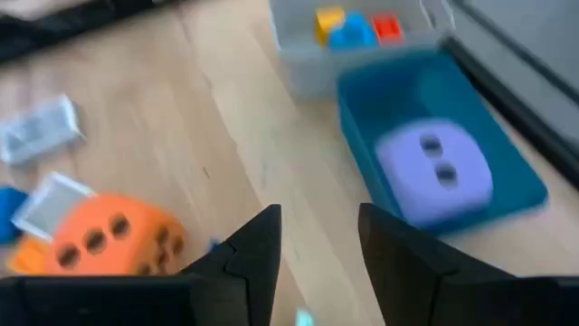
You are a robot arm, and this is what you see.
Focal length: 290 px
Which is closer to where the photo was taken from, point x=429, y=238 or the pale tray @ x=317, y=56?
point x=429, y=238
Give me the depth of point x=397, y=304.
75 mm
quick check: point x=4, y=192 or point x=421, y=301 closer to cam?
point x=421, y=301
